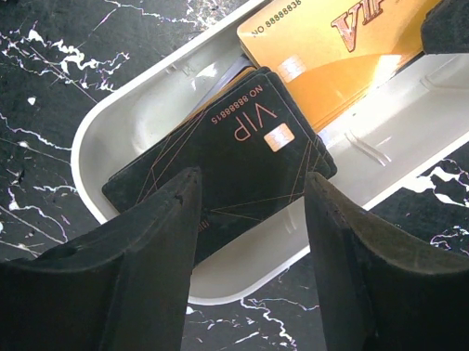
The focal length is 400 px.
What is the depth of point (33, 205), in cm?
24.4
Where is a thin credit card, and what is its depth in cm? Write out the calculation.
Position in the image: (254, 150)
Edges: (183, 123), (252, 227)
Apparent size = √((252 − 183)² + (227 − 123)²) = 125 px
Actual size ≈ 5.4 cm
Distance from the camera = focal length × actual size / apparent size = 400 × 5.4 / 125 = 17.3 cm
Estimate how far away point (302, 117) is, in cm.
17.0
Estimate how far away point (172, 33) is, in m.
0.230
